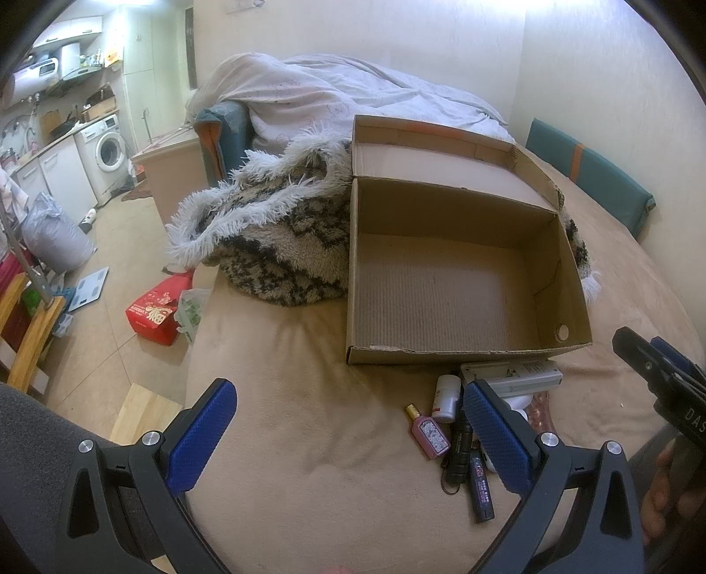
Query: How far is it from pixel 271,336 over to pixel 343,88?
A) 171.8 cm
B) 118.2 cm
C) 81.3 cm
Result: B
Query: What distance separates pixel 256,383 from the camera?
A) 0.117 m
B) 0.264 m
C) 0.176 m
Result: B
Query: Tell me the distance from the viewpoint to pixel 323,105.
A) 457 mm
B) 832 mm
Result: A
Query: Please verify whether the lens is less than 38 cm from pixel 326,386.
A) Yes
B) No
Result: A
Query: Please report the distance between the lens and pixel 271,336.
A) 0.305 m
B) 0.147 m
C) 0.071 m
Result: A
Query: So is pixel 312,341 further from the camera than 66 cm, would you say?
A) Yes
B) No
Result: B
